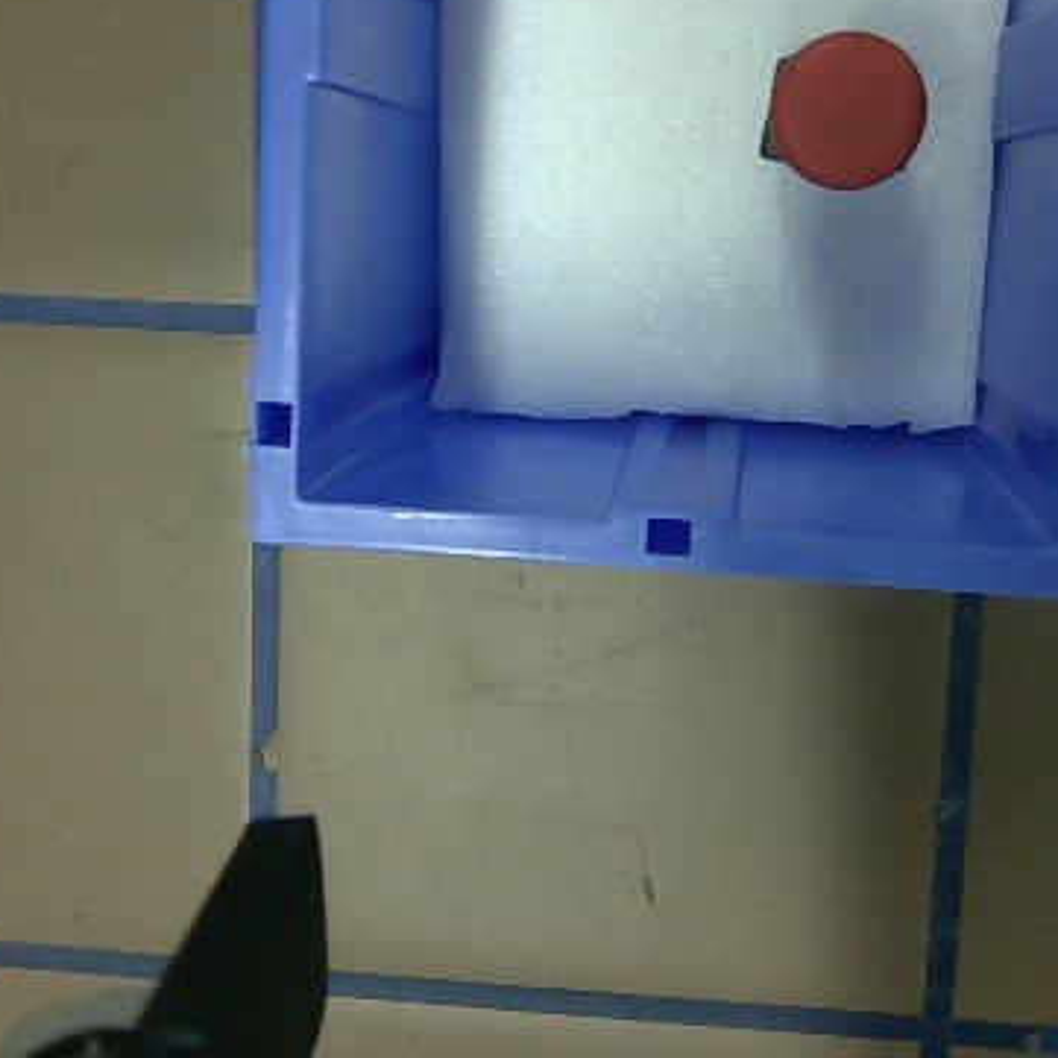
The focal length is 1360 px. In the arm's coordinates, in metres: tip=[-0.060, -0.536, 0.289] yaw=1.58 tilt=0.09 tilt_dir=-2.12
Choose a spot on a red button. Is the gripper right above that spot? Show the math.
Red button: at (851, 104)
Where the gripper would land: (728, 560)
Offset right in the picture ≈ 0.031 m
Offset up in the picture ≈ 0.107 m
Picture right, in the arm's axes = (cos(yaw), sin(yaw)) = (cos(1.58), sin(1.58)) = (-0.009, 1.000)
Picture up, in the arm's axes = (-sin(yaw), cos(yaw)) = (-1.000, -0.009)
Move = offset right × picture right + offset up × picture up = 0.031 × (-0.009, 1.000) + 0.107 × (-1.000, -0.009) = (-0.107, 0.030) m
New position = tip + move = (-0.060, -0.536) + (-0.107, 0.030) = (-0.167, -0.506) m
Length of the move = √((-0.107)² + 0.030²) = 0.111 m
Lined up (within 0.02 m)? 0.111 ≥ 0.02, so no
